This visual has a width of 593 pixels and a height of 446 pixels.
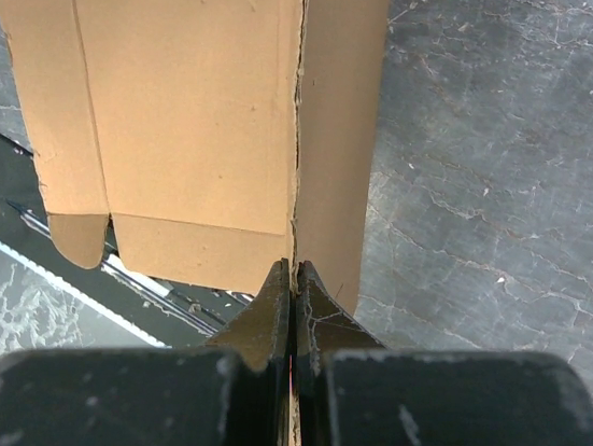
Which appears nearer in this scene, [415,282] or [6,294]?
[415,282]

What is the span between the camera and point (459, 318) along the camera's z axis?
1.203 feet

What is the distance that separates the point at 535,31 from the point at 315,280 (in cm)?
25.4

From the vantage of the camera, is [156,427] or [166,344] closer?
[156,427]

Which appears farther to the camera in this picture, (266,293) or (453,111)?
(453,111)

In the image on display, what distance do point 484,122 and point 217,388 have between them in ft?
1.026

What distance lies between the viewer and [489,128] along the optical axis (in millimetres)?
299

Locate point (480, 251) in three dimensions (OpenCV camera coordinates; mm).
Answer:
(149, 23, 338)

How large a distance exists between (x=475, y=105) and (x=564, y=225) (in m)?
0.117

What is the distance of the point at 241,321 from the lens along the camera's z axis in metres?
0.092

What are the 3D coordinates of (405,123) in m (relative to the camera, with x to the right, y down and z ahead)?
(0.081, -0.074, 0.311)

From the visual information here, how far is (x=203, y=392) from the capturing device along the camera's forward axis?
0.032 metres

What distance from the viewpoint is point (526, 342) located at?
361mm

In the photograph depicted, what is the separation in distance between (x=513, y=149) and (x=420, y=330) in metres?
0.176

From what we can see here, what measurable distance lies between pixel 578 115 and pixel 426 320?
0.200 meters

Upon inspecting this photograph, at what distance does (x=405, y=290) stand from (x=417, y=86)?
0.561 ft

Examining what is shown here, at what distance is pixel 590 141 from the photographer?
288 millimetres

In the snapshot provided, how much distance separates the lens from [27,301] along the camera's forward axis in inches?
18.74

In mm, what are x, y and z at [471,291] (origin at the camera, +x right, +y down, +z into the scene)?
(149, 58, 354)

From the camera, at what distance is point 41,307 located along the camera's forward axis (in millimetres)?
475

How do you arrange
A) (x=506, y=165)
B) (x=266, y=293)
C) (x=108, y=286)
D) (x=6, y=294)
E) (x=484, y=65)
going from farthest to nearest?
(x=6, y=294)
(x=108, y=286)
(x=506, y=165)
(x=484, y=65)
(x=266, y=293)

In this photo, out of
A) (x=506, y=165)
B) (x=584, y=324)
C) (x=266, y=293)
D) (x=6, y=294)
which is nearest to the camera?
(x=266, y=293)

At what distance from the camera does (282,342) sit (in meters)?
0.082
